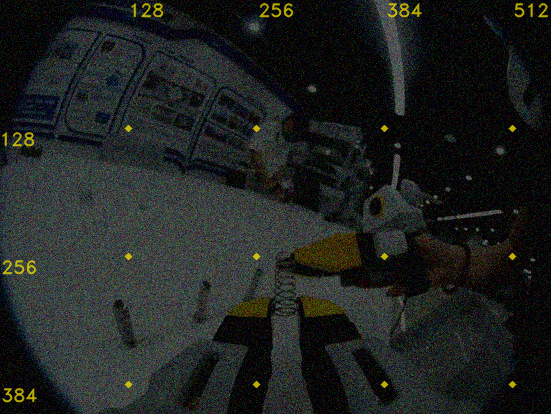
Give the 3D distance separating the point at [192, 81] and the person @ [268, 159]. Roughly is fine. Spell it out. one hundred forty-two centimetres
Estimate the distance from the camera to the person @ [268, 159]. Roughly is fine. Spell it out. one hundred fifty-eight centimetres
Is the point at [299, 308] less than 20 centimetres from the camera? yes
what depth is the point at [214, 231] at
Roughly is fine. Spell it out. forty-five centimetres
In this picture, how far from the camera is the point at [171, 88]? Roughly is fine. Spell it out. one hundred forty-three centimetres
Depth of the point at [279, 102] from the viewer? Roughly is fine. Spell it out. two hundred seventy-seven centimetres
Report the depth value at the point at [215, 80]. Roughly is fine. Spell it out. one hundred seventy-eight centimetres
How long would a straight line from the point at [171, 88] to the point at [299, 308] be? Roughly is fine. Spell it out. two hundred thirty-two centimetres
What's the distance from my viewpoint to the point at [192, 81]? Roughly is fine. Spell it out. one hundred fifty-seven centimetres
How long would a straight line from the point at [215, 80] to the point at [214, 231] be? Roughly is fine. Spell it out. two hundred twenty-seven centimetres
